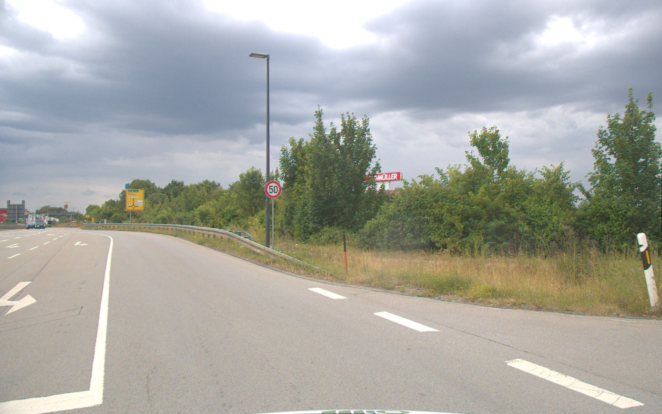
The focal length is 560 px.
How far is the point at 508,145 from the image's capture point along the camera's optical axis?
20.5m

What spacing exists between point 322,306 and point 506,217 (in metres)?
11.8

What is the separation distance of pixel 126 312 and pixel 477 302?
5642mm

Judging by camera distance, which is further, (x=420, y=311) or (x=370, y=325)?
(x=420, y=311)

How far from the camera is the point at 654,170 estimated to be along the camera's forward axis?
709 inches

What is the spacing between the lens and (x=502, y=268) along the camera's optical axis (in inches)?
487

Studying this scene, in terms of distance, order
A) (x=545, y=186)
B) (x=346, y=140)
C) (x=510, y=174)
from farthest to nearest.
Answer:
(x=346, y=140)
(x=510, y=174)
(x=545, y=186)

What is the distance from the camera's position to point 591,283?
8.88 meters

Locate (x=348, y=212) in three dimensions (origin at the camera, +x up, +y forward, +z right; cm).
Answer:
(-40, 2587, 56)

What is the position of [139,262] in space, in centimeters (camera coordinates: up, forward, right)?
(-182, 1798, -637)

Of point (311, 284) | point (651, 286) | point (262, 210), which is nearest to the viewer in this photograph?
point (651, 286)

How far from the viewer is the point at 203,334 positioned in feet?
23.1

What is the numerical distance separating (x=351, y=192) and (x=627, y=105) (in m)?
12.8

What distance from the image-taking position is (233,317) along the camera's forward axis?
8.20 metres

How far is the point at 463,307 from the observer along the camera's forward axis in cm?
861

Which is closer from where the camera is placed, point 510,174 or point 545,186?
point 545,186

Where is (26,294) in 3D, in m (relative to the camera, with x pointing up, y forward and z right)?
(-1.74, 11.19, -6.23)

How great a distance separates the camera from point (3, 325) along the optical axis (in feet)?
26.4

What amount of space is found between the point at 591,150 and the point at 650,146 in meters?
1.77

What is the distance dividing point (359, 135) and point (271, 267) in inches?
453

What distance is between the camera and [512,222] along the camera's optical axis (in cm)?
2008

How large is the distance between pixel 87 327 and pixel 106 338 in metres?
0.84
